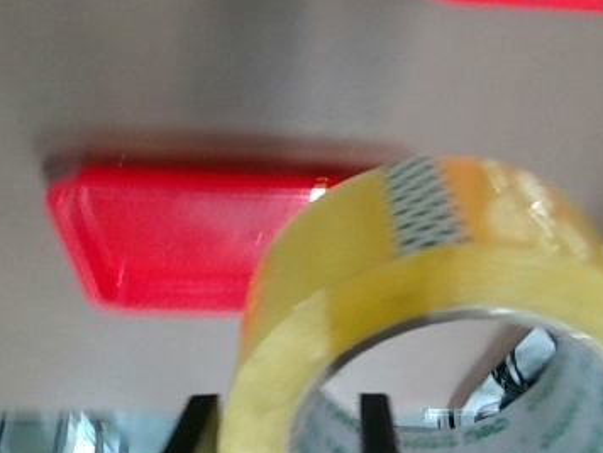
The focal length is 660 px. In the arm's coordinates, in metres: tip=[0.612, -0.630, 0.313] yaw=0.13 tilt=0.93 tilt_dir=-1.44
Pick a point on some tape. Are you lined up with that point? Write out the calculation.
Tape: at (424, 241)
Where the gripper would land if lowered straight down: (289, 430)
Error right in the image ≈ 0.031 m
Error up in the image ≈ 0.048 m
Image right, in the arm's axes = (cos(yaw), sin(yaw)) = (cos(0.13), sin(0.13)) = (0.992, 0.130)
Image up, in the arm's axes = (-sin(yaw), cos(yaw)) = (-0.130, 0.992)
Move = error right × image right + error up × image up = 0.031 × (0.992, 0.130) + 0.048 × (-0.130, 0.992) = (0.025, 0.052) m
Goal = tip + move = (0.612, -0.630) + (0.025, 0.052) = (0.637, -0.578) m
Distance to move = √(0.025² + 0.052²) = 0.058 m
Lined up (within 0.02 m)? 0.058 ≥ 0.02, so no
